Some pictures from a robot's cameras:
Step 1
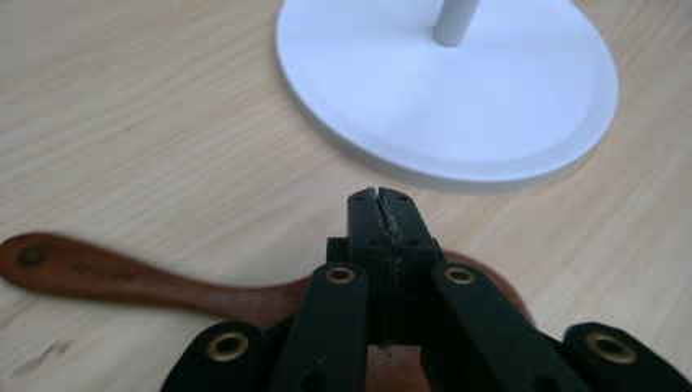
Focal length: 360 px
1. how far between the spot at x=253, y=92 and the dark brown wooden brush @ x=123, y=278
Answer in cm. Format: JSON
{"estimate_cm": 11.5}
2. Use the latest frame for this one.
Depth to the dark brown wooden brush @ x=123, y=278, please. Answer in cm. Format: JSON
{"estimate_cm": 13.5}
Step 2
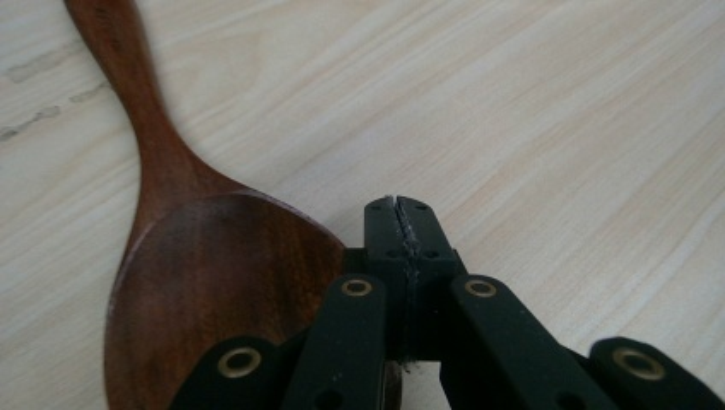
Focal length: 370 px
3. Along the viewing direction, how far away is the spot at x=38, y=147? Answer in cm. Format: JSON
{"estimate_cm": 13.1}
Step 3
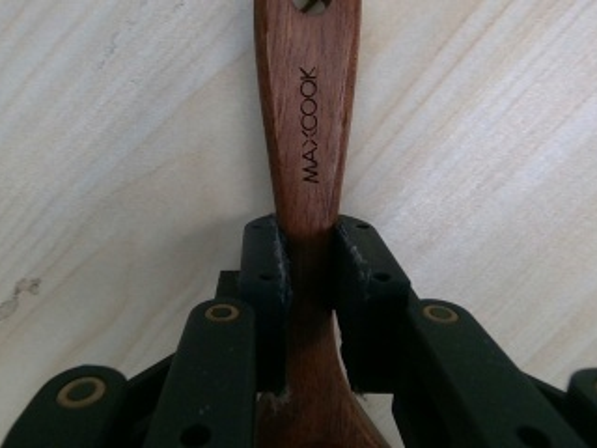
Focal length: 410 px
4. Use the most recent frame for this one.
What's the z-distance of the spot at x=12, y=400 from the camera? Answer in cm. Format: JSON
{"estimate_cm": 11.4}
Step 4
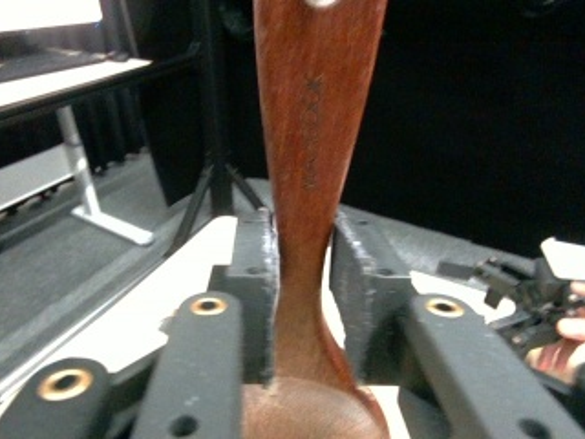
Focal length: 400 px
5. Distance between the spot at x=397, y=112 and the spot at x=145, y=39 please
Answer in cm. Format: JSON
{"estimate_cm": 92.5}
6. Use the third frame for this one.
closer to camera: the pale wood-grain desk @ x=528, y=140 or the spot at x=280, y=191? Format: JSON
{"estimate": "spot at x=280, y=191"}
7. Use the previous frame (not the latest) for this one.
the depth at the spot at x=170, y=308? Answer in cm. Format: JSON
{"estimate_cm": 11.2}
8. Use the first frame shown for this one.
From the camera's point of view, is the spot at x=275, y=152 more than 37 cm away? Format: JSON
{"estimate": false}
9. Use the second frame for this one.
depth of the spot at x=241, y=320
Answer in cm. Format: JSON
{"estimate_cm": 9.4}
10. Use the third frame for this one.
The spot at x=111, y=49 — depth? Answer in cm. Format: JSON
{"estimate_cm": 9.7}
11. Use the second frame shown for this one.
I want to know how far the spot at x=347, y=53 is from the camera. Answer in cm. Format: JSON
{"estimate_cm": 15.6}
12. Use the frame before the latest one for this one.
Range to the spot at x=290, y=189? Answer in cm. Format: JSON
{"estimate_cm": 8.5}
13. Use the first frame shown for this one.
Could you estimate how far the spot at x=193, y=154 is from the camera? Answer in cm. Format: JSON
{"estimate_cm": 17.7}
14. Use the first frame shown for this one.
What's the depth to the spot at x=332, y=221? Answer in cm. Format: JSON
{"estimate_cm": 16.6}
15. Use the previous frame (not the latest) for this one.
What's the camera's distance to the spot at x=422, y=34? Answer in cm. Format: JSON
{"estimate_cm": 10.2}
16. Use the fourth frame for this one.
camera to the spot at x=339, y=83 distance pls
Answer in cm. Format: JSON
{"estimate_cm": 7.8}
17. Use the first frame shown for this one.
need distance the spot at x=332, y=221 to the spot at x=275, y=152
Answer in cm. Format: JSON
{"estimate_cm": 4.8}
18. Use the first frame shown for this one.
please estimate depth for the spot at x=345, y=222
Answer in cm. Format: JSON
{"estimate_cm": 16.6}
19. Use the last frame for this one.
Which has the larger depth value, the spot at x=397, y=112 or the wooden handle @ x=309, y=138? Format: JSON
{"estimate": "spot at x=397, y=112"}
